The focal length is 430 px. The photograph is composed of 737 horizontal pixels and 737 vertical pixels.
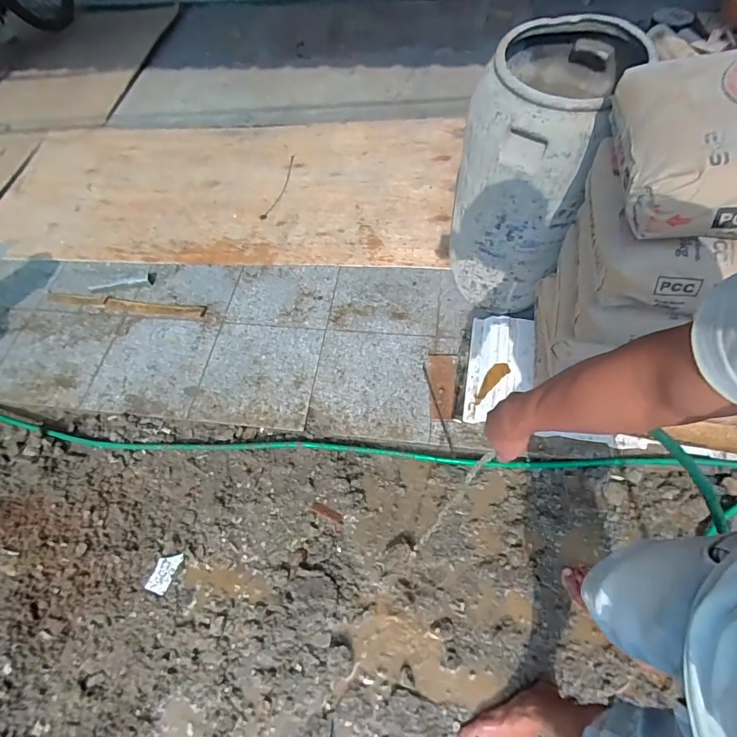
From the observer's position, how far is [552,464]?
1.281 meters

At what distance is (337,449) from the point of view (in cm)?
135.4

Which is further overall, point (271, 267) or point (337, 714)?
point (271, 267)

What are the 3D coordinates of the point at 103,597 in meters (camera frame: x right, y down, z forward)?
(-0.742, 0.642, 1.212)

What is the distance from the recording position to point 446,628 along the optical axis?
3.677ft

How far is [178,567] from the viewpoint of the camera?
4.085 feet

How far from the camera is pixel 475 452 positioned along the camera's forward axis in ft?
4.273

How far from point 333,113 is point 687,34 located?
1664 millimetres

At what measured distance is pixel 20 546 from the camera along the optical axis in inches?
50.67

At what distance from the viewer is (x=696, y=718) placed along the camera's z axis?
41.4 centimetres

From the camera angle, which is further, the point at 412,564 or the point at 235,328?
the point at 235,328

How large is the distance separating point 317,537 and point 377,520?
17.9cm

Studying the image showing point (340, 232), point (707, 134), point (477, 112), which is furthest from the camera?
point (340, 232)

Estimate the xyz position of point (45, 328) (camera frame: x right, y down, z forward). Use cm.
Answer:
(-121.6, -15.1, 162.7)

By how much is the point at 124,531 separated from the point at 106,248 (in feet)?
3.877

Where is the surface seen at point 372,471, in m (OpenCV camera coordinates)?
(0.012, 0.317, 1.335)

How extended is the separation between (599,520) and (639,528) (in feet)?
0.340

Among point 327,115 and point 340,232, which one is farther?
point 327,115

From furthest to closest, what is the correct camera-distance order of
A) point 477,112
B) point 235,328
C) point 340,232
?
point 340,232
point 235,328
point 477,112

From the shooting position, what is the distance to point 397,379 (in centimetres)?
143.5

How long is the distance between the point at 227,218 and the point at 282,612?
4.954 feet

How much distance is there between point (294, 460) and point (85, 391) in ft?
2.564

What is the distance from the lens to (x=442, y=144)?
200.1cm
